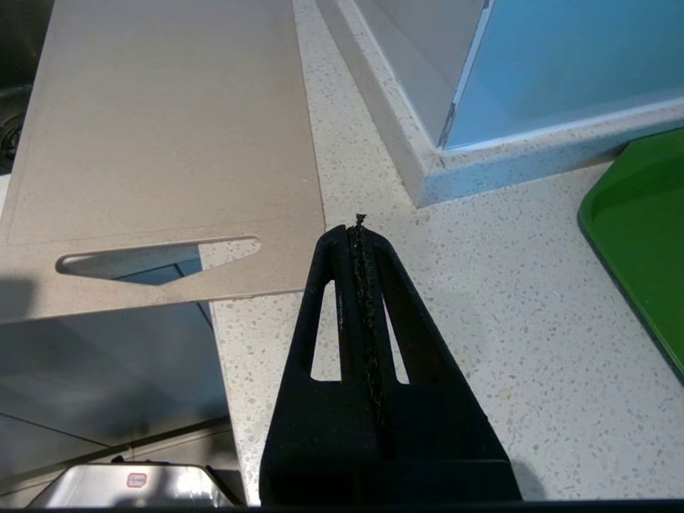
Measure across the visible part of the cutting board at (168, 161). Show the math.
Real size ≈ 26.0 cm
Edges: (17, 161), (315, 161)
Apparent size = 315 - 17 = 298 px
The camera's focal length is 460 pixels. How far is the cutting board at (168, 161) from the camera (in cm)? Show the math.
Distance from the camera = focal length · real size / apparent size = 460 · 26.0 / 298 = 40.1 cm
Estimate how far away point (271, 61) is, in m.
0.449
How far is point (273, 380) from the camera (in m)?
0.305
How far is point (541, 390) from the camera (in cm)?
30.4
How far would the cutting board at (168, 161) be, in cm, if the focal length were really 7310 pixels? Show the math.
Distance from the camera = focal length · real size / apparent size = 7310 · 26.0 / 298 = 637.8 cm
